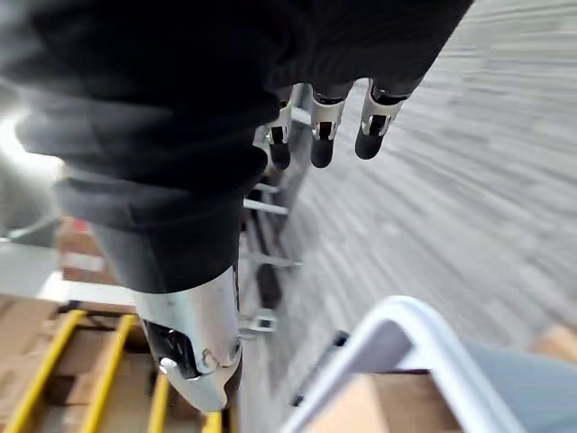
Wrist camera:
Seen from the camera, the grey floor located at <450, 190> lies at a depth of seventy-eight centimetres.
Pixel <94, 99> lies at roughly four centimetres from the camera.
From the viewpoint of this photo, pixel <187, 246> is seven centimetres away.
